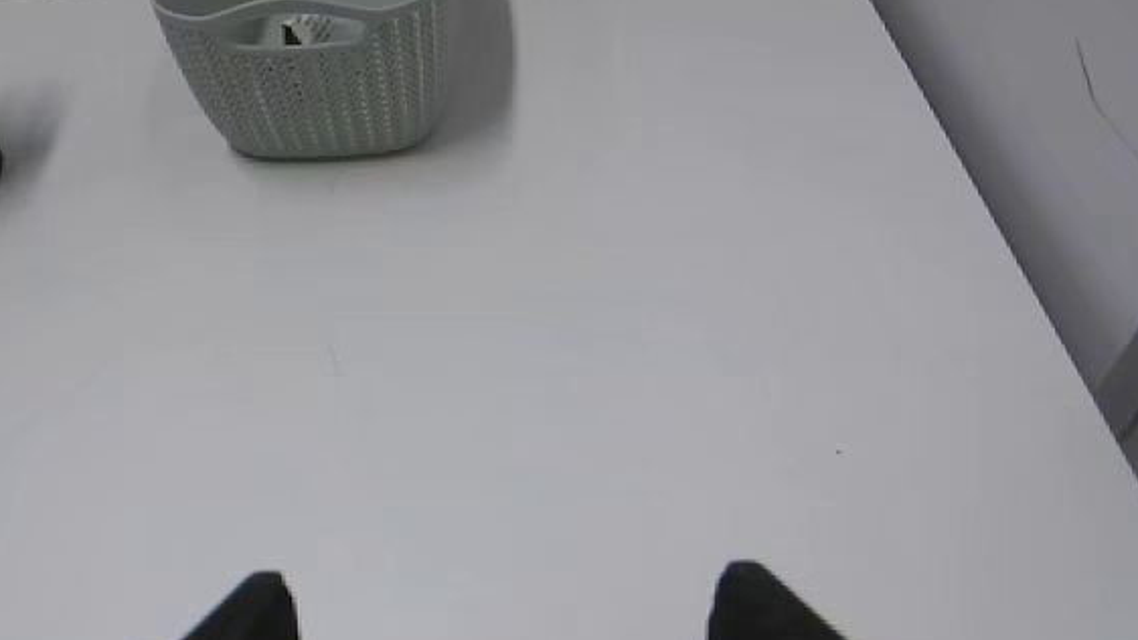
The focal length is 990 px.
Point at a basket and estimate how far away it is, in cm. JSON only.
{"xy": [302, 73], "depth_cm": 48.2}
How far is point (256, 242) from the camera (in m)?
0.498
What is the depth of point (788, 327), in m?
0.446
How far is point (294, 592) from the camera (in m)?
0.378
